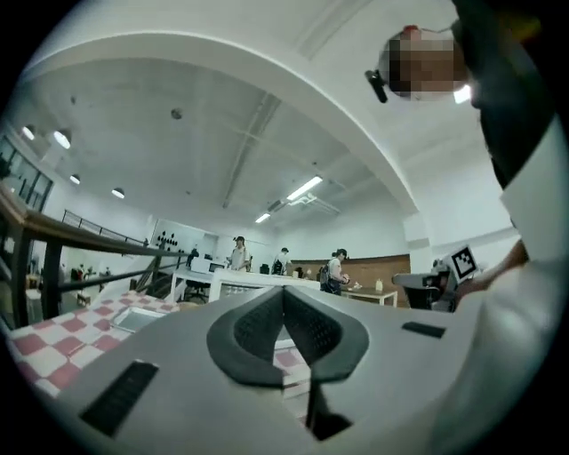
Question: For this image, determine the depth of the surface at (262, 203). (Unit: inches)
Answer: approximately 204 in

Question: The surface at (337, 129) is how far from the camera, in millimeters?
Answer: approximately 928 mm

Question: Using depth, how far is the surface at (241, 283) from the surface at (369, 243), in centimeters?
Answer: approximately 338 cm

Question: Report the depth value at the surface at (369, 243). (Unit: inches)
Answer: approximately 115 in

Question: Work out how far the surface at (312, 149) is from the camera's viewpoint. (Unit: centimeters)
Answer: approximately 259 cm

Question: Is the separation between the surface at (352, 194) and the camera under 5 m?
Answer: yep

